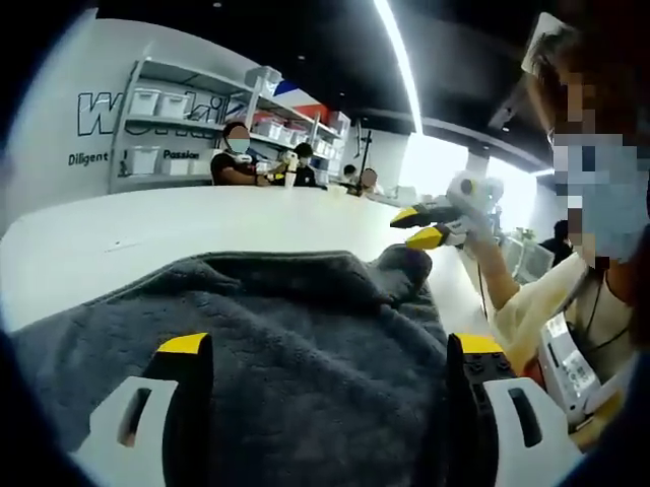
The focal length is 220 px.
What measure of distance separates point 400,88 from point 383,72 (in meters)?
0.681

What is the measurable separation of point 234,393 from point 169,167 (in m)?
2.338

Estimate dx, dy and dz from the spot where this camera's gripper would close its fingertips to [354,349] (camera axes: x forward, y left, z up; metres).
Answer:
(0.053, -0.026, -0.046)

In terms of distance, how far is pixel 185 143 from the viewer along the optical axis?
2.051 metres

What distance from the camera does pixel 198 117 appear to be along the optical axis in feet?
6.773

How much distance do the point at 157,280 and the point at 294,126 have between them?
4.357m

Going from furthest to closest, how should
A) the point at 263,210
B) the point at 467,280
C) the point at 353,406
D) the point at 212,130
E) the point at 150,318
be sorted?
the point at 212,130, the point at 263,210, the point at 467,280, the point at 150,318, the point at 353,406

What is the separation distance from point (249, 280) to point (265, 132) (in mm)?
3039

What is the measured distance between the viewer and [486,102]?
8.118ft

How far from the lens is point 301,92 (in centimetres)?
371.5

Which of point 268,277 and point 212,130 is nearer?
point 268,277

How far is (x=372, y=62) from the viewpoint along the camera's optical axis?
2.421 metres

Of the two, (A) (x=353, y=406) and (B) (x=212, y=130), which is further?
(B) (x=212, y=130)

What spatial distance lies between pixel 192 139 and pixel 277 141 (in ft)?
4.203

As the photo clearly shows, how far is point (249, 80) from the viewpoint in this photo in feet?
7.149

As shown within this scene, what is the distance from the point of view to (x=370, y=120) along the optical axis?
539.7 cm

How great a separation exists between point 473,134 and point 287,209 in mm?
5320

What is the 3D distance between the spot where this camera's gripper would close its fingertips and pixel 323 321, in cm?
8.6

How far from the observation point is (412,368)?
158 mm

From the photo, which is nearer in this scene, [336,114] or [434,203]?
[434,203]

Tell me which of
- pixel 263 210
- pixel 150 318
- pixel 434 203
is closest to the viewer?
pixel 150 318

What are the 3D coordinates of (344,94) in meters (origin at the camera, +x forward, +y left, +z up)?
(3.917, -0.353, 3.273)

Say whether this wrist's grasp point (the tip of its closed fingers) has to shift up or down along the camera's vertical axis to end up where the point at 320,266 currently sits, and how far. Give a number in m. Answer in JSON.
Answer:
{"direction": "up", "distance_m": 0.026}

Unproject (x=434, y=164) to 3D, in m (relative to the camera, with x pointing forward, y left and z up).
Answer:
(5.081, -2.870, 2.136)

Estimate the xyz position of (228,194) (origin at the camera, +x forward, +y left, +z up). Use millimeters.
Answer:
(845, 437, 213)

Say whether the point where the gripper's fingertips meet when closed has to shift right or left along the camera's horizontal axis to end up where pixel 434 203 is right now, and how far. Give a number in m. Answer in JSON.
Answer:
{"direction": "right", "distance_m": 0.167}

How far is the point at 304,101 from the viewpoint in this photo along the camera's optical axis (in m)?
3.944
